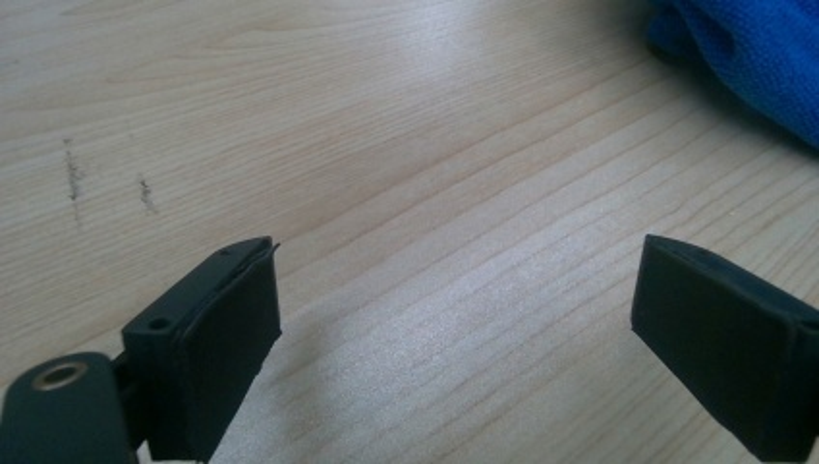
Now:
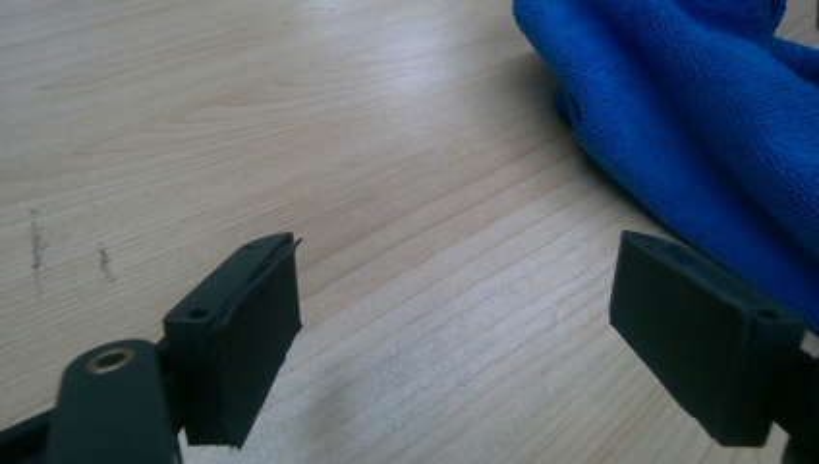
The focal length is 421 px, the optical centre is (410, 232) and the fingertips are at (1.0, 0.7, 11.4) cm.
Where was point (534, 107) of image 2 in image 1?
[610, 30]
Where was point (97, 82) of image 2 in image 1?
[125, 6]
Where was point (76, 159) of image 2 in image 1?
[108, 87]
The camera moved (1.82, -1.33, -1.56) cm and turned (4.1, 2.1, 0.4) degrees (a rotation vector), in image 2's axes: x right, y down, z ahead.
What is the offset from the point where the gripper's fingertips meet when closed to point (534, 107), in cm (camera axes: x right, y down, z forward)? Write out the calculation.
Match in image 1: (610, 30)
Lens distortion: small
Corrected for the turn = (610, 30) rotated by (-4.1, -2.1, -0.4) degrees = (584, 68)
Parallax in x = 584 - 534 = 50 px
Pixels from centre = 584 - 410 = 174 px
Depth = (focal length * move right - pixels from centre * move ahead) / parallax = (421 * 1.82 - 174 * (-1.56)) / 50 = (766.22 - (-271.44)) / 50 = 1037.66 / 50 = 20.8 cm
Right of the camera = (x - centre x) * depth / focal length = (534 - 410) * 20.8 / 421 = 6.1 cm
Down from the camera = (y - centre y) * depth / focal length = (107 - 232) * 20.8 / 421 = -6.2 cm
Offset = (right, down, depth) - fingertips = (6.1, -6.2, 20.8) - (1.0, 0.7, 11.4) = (5.1, -6.9, 9.4) cm
If I closed now, would that point be between the fingertips? no
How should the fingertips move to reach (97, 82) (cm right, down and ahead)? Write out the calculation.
Match in image 1: (125, 6)
Lens distortion: small
Corrected for the turn = (125, 6) rotated by (-4.1, -2.1, -0.4) degrees = (111, 40)
Parallax in y = 40 - 82 = -42 px
Pixels from centre = 40 - 232 = -192 px
Depth = (focal length * move down - pixels from centre * move ahead) / parallax = (421 * (-1.33) - (-192) * (-1.56)) / (-42) = (-559.93 - 299.52) / (-42) = -859.45 / (-42) = 20.5 cm
Right of the camera ≈ -15.4 cm
Down from the camera ≈ -7.4 cm
Offset = (right, down, depth) - fingertips = (-15.4, -7.4, 20.5) - (1.0, 0.7, 11.4) = (-16.4, -8.1, 9.1) cm
If I closed now, would that point be between the fingertips? no
